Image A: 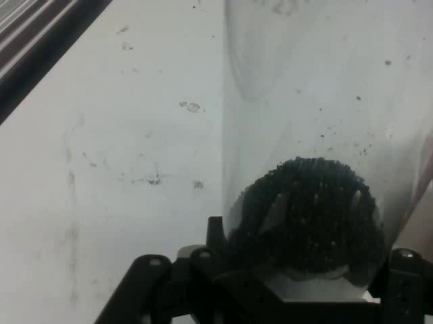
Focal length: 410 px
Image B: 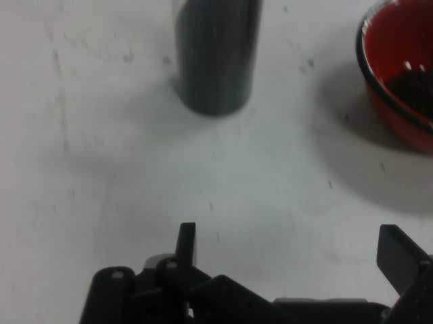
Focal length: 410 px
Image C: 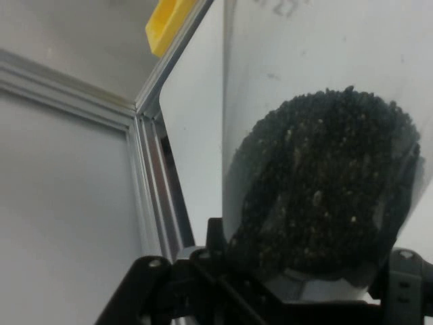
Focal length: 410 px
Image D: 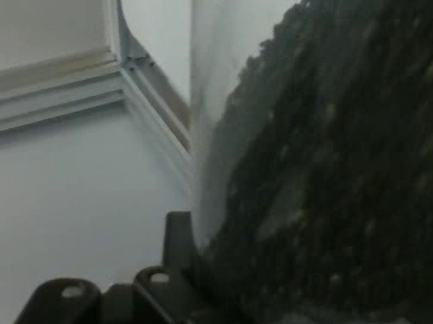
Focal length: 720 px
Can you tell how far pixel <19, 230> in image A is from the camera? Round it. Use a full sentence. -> The distance between the lens and pixel <19, 230> in image A is 29 centimetres.
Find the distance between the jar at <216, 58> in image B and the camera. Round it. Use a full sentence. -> Along the camera's viewing axis, the jar at <216, 58> in image B is 29 centimetres out.
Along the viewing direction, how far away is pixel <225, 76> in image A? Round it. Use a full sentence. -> From where the picture was taken, pixel <225, 76> in image A is about 42 centimetres away.
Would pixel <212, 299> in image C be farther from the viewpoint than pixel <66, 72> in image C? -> no
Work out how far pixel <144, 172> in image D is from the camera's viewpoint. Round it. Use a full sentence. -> The depth at pixel <144, 172> in image D is 83 centimetres.
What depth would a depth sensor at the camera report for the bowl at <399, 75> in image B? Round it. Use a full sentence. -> The depth at the bowl at <399, 75> in image B is 36 centimetres.
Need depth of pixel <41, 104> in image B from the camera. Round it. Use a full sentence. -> The depth at pixel <41, 104> in image B is 34 centimetres.
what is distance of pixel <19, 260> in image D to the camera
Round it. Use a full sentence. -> Pixel <19, 260> in image D sits 72 centimetres from the camera.
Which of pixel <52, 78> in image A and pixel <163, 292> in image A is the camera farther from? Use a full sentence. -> Given pixel <52, 78> in image A and pixel <163, 292> in image A, the farther one from the lens is pixel <52, 78> in image A.
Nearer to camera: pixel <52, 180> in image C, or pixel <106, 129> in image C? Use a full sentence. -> Comparing pixel <52, 180> in image C with pixel <106, 129> in image C, the nearer to the camera is pixel <52, 180> in image C.
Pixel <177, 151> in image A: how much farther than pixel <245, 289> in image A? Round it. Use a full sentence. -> Depth-wise, pixel <177, 151> in image A exceeds pixel <245, 289> in image A by 24 centimetres.
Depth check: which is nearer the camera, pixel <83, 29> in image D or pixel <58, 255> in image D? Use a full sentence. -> Of pixel <58, 255> in image D and pixel <83, 29> in image D, the one nearer the lens is pixel <58, 255> in image D.
